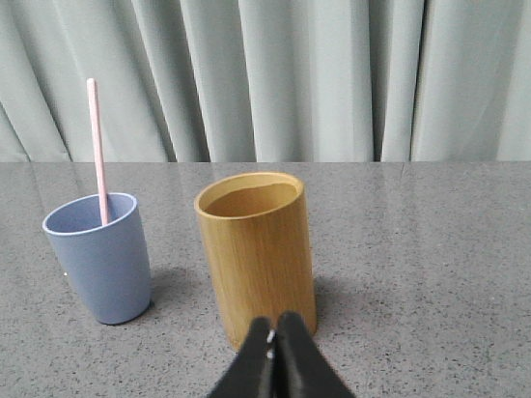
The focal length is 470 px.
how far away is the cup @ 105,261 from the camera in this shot 15.7 inches
